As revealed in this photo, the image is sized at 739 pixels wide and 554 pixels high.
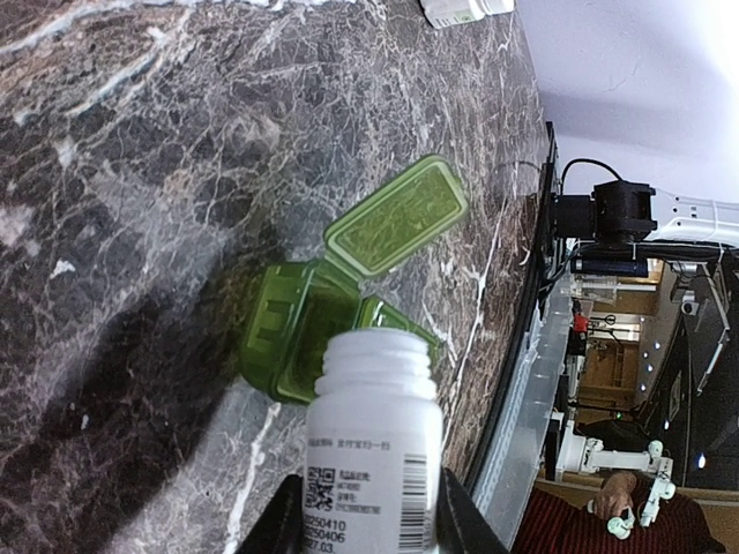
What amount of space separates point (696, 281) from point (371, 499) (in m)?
1.044

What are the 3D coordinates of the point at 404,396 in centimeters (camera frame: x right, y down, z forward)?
(0.9, 2.5, 8.0)

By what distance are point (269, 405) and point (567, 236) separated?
1.647 feet

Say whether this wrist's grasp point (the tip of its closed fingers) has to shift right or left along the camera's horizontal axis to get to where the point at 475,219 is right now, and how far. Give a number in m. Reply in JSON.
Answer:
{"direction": "right", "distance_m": 0.079}

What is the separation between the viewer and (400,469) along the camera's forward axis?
7.2 cm

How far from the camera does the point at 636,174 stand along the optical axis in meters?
0.599

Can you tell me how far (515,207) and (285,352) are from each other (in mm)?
336

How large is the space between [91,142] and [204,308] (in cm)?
5.2

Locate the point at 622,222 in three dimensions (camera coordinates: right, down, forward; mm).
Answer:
(335, -72, 424)

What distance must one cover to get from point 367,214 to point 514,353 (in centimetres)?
34.0

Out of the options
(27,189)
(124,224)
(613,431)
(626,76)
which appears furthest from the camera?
(613,431)

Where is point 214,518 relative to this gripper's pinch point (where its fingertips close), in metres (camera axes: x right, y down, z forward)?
(-0.048, 0.021, 0.010)

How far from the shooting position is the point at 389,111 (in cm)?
17.1

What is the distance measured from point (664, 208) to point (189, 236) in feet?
1.780

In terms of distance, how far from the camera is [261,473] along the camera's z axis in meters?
0.119

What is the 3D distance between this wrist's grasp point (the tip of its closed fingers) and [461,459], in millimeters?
227

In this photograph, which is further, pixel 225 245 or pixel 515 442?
pixel 515 442

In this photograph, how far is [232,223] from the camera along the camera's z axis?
107mm

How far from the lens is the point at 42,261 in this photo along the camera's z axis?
0.065m

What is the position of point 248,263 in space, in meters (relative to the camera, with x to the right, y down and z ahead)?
(-0.032, -0.004, 0.113)

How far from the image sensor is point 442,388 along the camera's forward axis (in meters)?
0.239

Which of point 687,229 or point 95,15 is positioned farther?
point 687,229

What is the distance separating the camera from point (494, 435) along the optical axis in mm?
355

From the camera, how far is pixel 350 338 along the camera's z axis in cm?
8.9

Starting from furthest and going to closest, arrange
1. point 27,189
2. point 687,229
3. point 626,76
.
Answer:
point 626,76 > point 687,229 > point 27,189

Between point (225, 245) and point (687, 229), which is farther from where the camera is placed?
point (687, 229)

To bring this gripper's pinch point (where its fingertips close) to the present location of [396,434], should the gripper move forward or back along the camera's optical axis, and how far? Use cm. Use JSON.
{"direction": "back", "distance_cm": 1.8}
